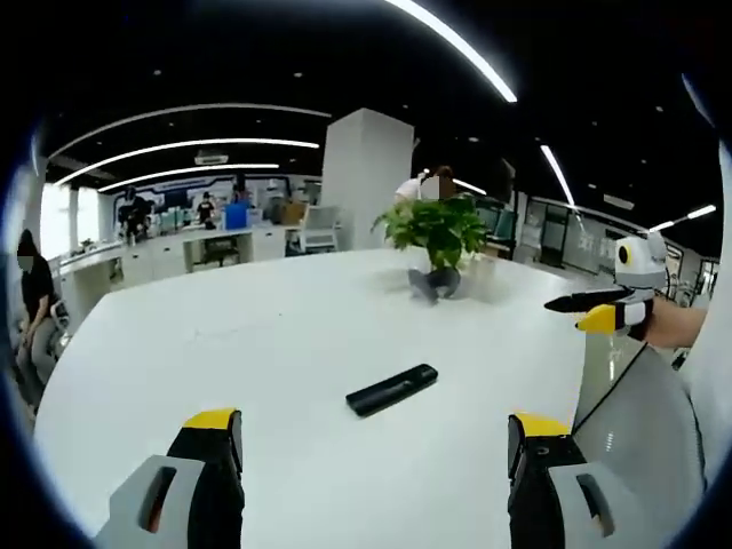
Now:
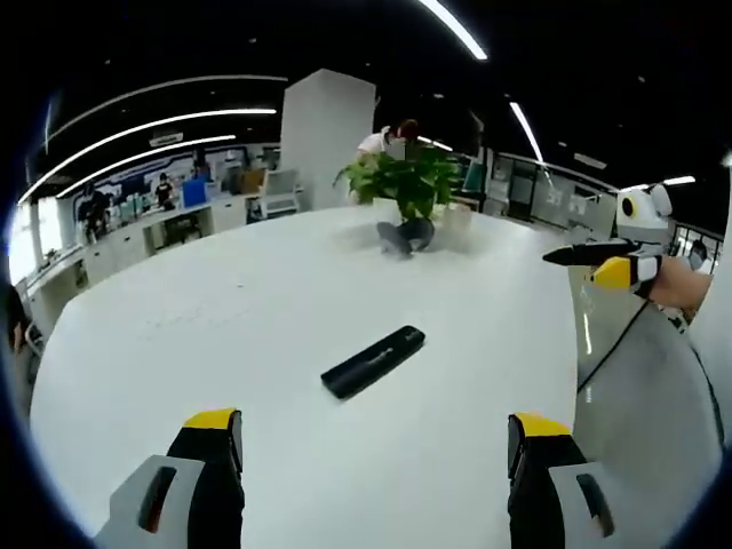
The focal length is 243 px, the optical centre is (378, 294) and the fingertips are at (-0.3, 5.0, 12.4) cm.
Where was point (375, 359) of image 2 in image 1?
[393, 388]
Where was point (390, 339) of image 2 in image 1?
[408, 373]
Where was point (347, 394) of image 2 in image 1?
[366, 413]
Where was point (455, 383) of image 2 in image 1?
[460, 414]
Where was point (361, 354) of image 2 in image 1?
[381, 383]
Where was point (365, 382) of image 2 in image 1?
[383, 405]
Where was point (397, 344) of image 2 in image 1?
[413, 378]
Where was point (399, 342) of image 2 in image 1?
[416, 377]
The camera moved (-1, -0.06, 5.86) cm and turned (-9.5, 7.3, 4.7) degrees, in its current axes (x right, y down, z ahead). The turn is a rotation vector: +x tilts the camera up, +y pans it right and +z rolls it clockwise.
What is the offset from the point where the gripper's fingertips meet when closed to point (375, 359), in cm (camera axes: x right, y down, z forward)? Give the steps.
Match in image 1: (393, 388)
Lens distortion: too large to triangulate
Depth by eye ≈ 28.2 cm
Right of the camera ≈ -0.4 cm
Down from the camera ≈ 7.7 cm
From the fingertips = (right, down, depth) - fingertips = (-0.4, 7.7, 28.2) - (-0.3, 5.0, 12.4) = (-0.1, 2.7, 15.8) cm
Between the fingers? no
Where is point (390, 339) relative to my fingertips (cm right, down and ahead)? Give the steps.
Match in image 1: (408, 373)
Lens distortion: too large to triangulate
Depth by eye ≈ 31.6 cm
Right of the camera = (x - centre x) · depth / focal length = (390 - 378) · 31.6 / 243 = 1.6 cm
Down from the camera = (y - centre y) · depth / focal length = (339 - 294) · 31.6 / 243 = 5.9 cm
From the fingertips = (right, down, depth) - fingertips = (1.6, 5.9, 31.6) - (-0.3, 5.0, 12.4) = (1.9, 0.9, 19.2) cm
Between the fingers? no
